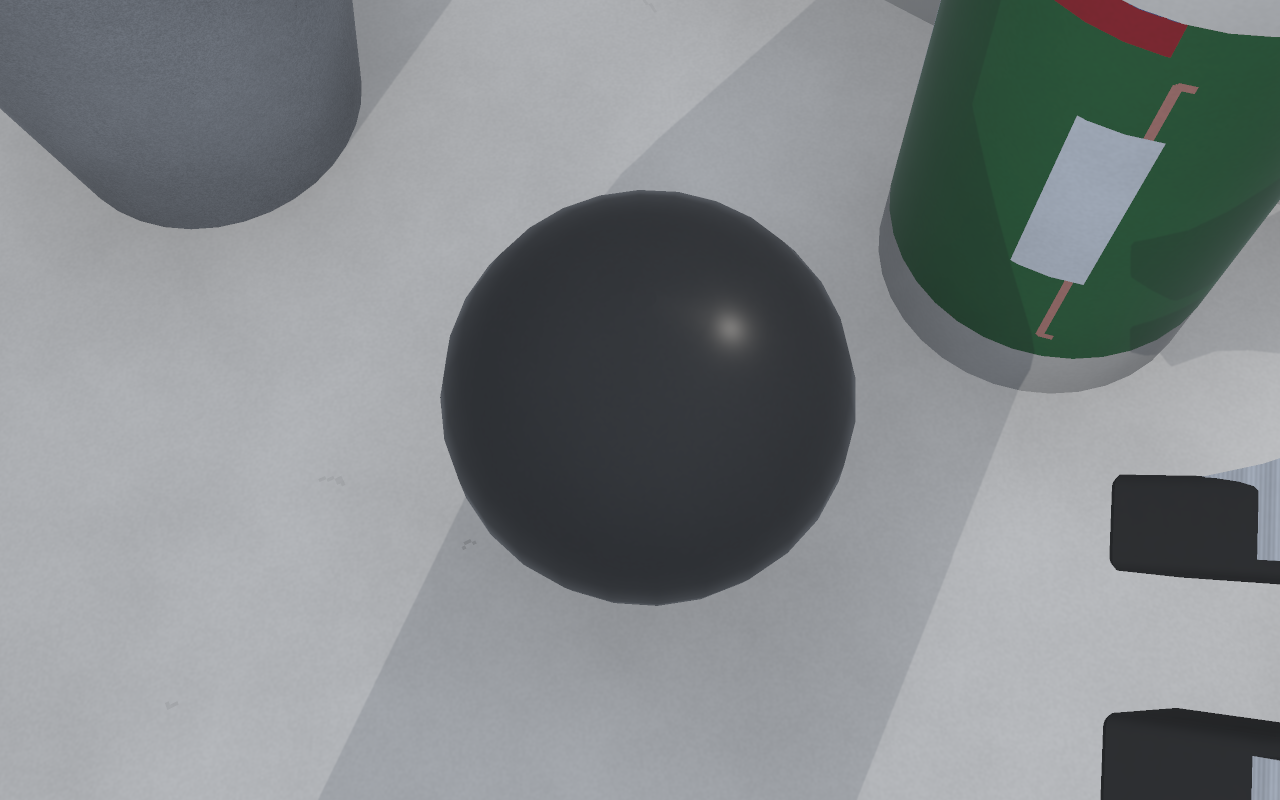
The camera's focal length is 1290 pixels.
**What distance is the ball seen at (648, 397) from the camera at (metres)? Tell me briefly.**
Roughly 0.177 meters.

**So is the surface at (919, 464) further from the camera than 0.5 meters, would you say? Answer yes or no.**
No

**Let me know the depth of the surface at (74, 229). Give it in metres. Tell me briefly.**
Maybe 0.266 meters.

